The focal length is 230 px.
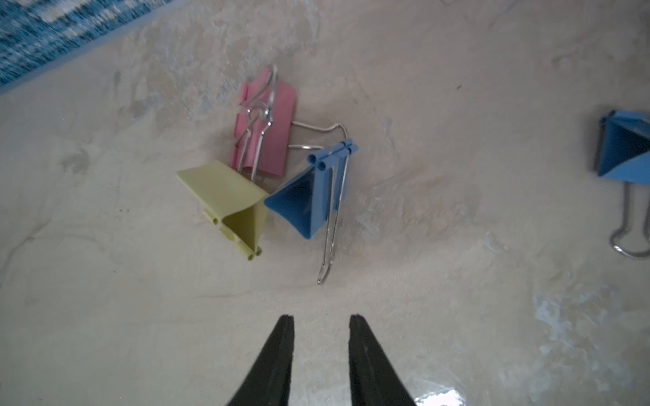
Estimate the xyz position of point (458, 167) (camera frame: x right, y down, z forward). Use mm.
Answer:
(81, -19, 135)

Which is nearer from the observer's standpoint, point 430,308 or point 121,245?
point 430,308

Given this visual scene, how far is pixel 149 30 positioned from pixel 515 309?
0.29m

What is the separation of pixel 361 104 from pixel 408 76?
0.03 meters

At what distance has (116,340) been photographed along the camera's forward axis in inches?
5.95

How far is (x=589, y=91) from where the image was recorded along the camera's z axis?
0.427 feet

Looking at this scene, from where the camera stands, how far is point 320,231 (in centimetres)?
14.2

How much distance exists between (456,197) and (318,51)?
121 mm

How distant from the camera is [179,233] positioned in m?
0.15

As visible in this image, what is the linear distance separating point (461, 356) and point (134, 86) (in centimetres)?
26.5

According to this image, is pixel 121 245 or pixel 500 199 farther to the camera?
pixel 121 245

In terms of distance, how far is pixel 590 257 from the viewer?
0.12 metres

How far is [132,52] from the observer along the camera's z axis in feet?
0.53

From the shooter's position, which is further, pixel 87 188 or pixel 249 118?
pixel 87 188

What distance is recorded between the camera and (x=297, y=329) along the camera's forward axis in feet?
0.46

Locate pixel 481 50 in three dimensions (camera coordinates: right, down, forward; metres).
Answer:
(0.097, -0.085, 0.138)

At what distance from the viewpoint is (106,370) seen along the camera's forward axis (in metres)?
0.15

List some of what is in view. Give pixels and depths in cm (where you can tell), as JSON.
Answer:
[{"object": "binder clips", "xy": [271, 130], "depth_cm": 13.7}, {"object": "floor", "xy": [457, 105], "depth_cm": 13.7}, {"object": "yellow clip", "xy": [229, 196], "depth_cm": 10.9}, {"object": "mottled beige table", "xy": [457, 246], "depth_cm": 13.3}, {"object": "blue clip", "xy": [309, 200]}]
